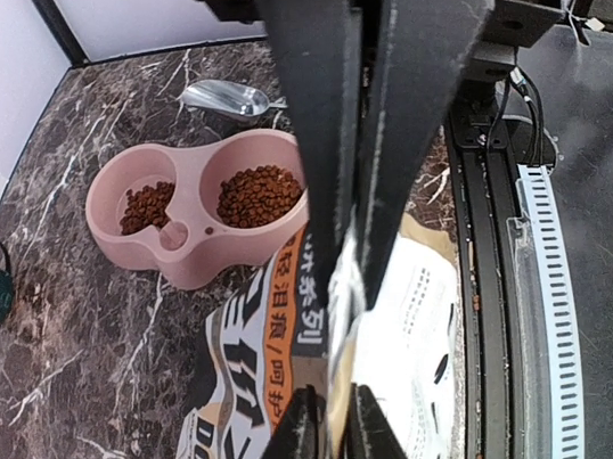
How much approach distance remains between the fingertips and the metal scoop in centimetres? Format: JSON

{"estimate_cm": 42.7}

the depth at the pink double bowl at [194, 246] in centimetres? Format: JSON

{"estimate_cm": 37.6}

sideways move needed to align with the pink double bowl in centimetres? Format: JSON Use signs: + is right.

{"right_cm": -13.3}

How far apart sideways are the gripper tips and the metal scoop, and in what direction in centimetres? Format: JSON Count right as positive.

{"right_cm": -10.7}

